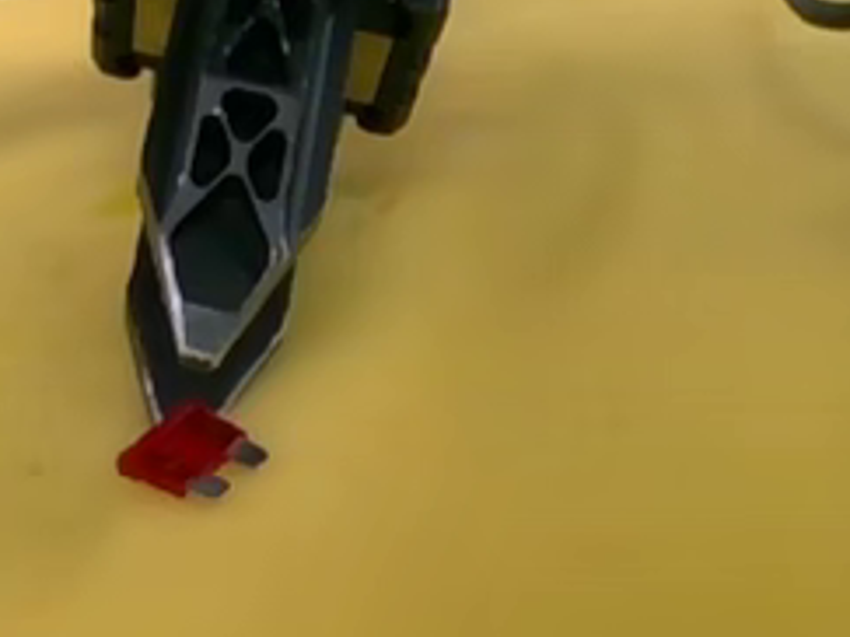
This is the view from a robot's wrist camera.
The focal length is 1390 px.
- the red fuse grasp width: 0.6 inches
